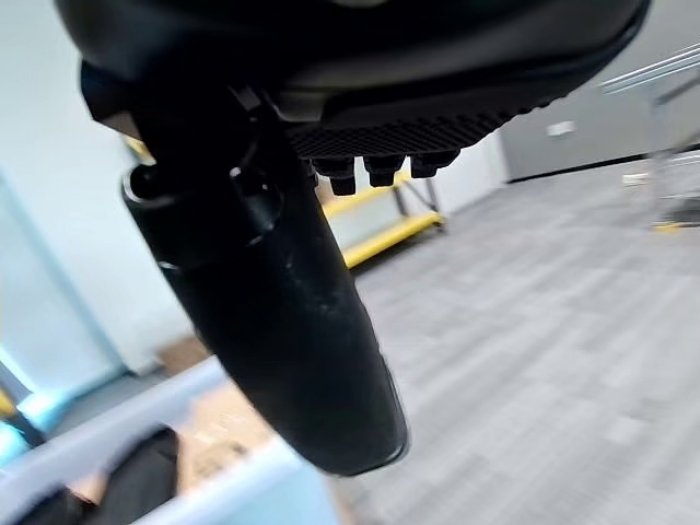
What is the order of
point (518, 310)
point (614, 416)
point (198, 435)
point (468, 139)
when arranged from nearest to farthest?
point (468, 139)
point (198, 435)
point (614, 416)
point (518, 310)

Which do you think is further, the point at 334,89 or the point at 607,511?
the point at 607,511

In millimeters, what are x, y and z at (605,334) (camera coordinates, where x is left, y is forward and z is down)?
(-800, 1024, 195)

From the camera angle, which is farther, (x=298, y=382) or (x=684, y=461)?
(x=684, y=461)

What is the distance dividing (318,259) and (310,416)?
0.03m

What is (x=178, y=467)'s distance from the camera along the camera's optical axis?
1.631ft

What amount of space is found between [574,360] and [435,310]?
0.65 meters

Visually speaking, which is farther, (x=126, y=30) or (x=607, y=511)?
(x=607, y=511)

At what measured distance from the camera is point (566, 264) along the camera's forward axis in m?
1.52

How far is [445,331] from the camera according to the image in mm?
1365

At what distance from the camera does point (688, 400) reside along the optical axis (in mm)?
729

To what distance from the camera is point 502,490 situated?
71.1 cm

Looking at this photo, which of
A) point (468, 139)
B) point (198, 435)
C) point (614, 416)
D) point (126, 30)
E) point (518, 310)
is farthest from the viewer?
point (518, 310)

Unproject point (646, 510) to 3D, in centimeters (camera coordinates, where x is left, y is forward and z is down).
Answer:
(-54.2, 57.9, 43.6)

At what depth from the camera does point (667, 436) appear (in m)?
0.68

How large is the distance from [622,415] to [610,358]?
217 millimetres

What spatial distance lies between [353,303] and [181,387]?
747mm

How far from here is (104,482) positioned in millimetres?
549

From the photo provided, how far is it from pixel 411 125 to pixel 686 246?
1.80 m

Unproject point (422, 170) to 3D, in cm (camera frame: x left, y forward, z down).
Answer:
(-2.4, 10.9, -3.4)

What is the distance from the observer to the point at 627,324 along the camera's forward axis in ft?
3.37

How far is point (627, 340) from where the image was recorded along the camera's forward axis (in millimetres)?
968
